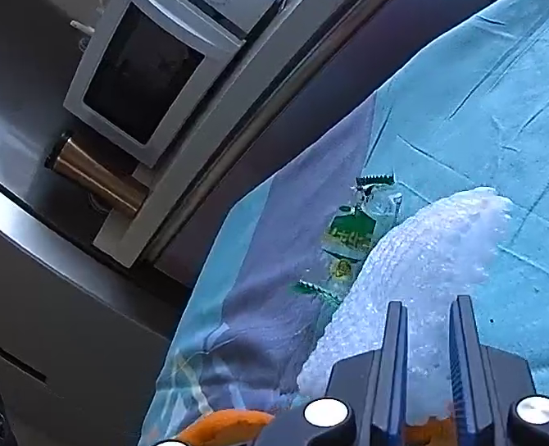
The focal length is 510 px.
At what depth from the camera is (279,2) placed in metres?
0.807

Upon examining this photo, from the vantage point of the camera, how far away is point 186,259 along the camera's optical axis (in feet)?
2.942

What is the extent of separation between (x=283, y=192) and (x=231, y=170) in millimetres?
298

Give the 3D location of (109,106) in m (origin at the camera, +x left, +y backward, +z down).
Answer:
(0.342, -0.961, -0.222)

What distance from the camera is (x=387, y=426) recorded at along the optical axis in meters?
0.078

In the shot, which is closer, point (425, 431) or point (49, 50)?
point (425, 431)

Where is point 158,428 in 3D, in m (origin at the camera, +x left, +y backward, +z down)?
(0.119, -0.443, 0.190)

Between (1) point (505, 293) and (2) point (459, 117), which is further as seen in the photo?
(2) point (459, 117)

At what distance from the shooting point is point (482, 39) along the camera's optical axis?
0.891ft

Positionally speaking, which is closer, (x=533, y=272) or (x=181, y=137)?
(x=533, y=272)

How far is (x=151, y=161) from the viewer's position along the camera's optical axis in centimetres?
102.2

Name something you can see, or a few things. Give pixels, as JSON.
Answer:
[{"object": "white foam net", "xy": [419, 282]}]

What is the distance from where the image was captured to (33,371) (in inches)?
45.65

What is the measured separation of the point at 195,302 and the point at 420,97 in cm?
33.1

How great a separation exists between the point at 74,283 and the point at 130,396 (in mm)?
377

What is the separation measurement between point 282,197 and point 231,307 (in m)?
0.110

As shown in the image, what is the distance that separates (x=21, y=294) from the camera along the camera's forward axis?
0.921m

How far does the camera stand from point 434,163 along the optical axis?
259mm
